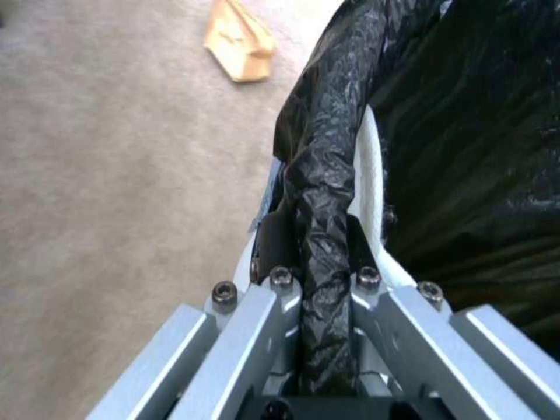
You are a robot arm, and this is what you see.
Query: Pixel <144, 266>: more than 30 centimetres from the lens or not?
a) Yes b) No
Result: a) Yes
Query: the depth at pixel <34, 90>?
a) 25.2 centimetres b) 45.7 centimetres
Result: b) 45.7 centimetres
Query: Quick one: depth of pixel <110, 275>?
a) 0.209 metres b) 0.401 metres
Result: b) 0.401 metres
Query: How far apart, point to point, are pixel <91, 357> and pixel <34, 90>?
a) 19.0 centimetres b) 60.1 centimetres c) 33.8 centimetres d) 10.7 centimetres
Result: c) 33.8 centimetres
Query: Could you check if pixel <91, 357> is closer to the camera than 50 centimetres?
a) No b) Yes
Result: b) Yes
